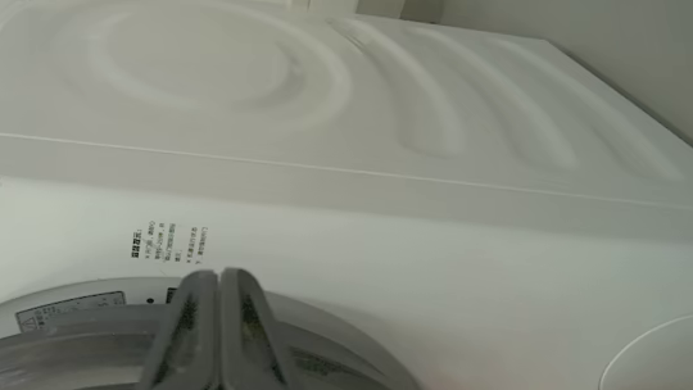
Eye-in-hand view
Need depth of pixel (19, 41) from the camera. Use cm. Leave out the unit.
53
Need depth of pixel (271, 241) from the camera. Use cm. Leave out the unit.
41
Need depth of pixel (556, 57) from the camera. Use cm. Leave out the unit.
86
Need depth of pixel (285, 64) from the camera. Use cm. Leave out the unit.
63
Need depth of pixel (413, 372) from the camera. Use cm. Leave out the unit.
50
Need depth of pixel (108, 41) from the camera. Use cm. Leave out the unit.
58
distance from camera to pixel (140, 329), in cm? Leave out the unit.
37
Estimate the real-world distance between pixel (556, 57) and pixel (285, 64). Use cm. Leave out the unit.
39
